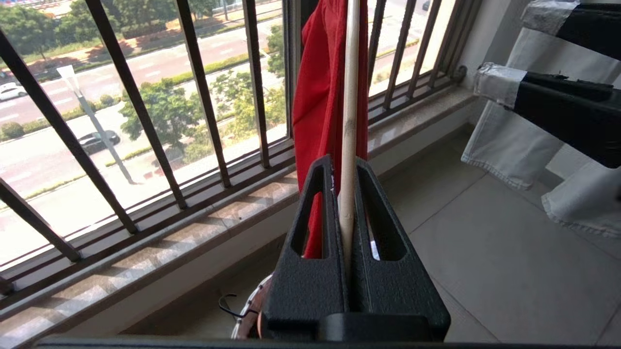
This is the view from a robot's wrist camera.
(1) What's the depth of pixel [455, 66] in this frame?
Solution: The camera is 1110 mm from pixel [455, 66].
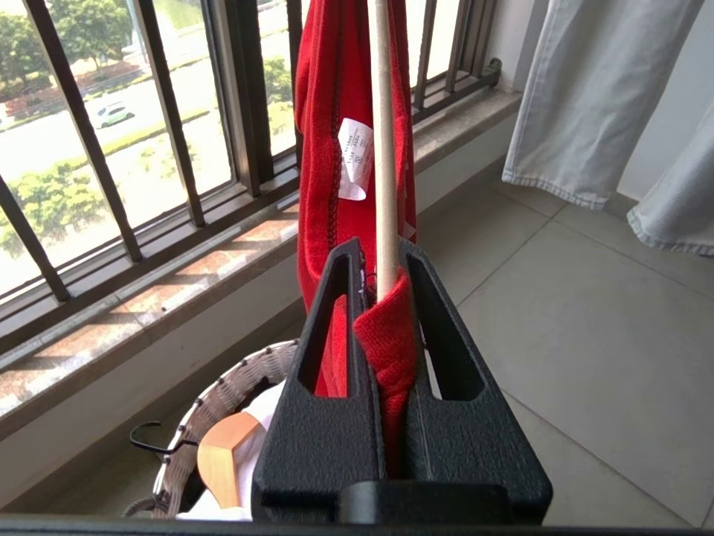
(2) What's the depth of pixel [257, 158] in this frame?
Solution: The camera is 752 mm from pixel [257, 158].
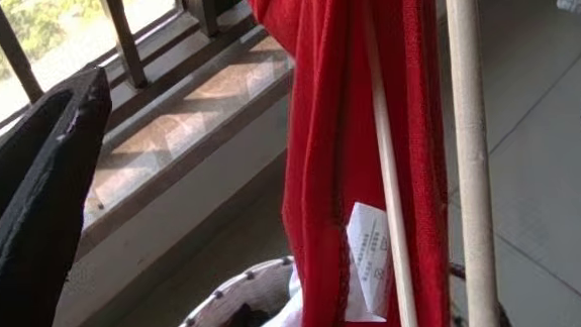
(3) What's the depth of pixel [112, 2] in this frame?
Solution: The camera is 636 mm from pixel [112, 2].
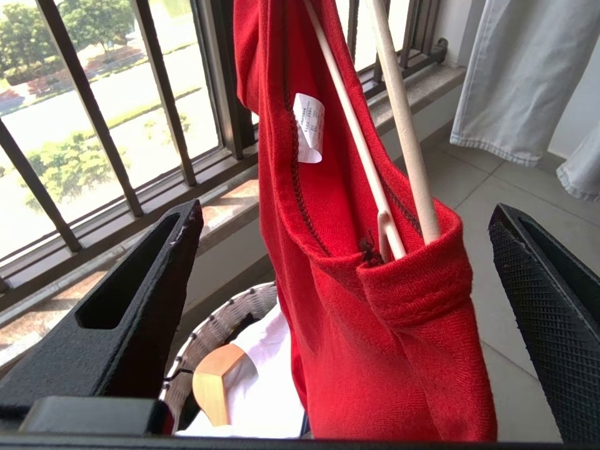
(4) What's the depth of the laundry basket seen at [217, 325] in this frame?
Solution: The camera is 569 mm from the laundry basket seen at [217, 325].
